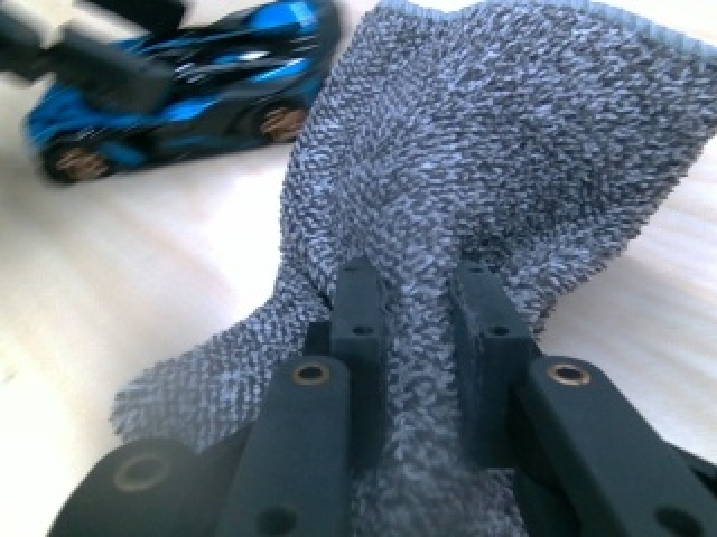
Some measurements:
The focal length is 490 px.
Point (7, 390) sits 173mm from the camera.
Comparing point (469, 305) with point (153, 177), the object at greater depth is point (153, 177).
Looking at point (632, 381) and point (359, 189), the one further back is point (632, 381).
